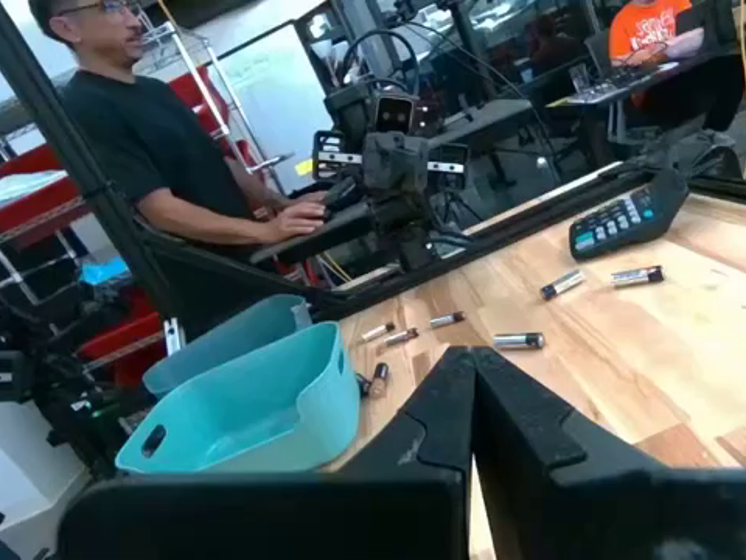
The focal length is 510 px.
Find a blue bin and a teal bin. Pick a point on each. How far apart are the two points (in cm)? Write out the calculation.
Blue bin: at (274, 318), depth ~ 69.6 cm
Teal bin: at (260, 417), depth ~ 55.8 cm
Offset across the image ~ 10.4 cm
Depth offset = 69.6 - 55.8 = 13.8 cm
Total distance = sqrt(offset across the image**2 + depth offset**2) = sqrt(10.4**2 + 13.8**2) = 17.3 cm
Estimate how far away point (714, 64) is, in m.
2.555
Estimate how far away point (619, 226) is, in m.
0.592
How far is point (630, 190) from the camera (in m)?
0.755
